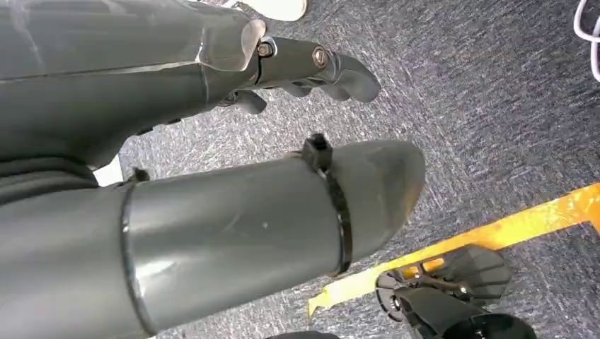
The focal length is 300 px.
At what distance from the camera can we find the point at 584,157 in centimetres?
44.6

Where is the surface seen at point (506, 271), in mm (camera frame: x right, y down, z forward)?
(324, 162, 482)

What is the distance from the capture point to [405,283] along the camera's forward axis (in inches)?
21.74

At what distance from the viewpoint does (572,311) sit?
447mm

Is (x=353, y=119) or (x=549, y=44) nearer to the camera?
(x=549, y=44)

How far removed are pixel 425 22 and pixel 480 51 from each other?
11.8 centimetres

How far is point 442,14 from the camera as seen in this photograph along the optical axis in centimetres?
56.0

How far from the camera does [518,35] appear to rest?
49.6 cm

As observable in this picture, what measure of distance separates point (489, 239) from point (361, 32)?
0.476 m

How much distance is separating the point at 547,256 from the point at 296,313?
515 millimetres

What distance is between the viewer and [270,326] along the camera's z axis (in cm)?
75.8

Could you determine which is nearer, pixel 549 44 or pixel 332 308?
pixel 549 44

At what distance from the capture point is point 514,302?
0.483 meters

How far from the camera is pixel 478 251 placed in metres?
0.506

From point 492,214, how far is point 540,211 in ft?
0.219

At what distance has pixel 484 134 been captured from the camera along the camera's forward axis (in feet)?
1.692

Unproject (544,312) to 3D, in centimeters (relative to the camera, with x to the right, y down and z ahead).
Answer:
(37.1, 22.0, 46.4)

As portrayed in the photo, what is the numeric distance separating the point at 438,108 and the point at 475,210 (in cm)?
19.5

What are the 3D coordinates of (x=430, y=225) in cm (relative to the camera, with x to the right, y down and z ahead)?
(23.1, 10.1, 55.7)

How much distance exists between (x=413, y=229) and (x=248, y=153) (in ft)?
1.488
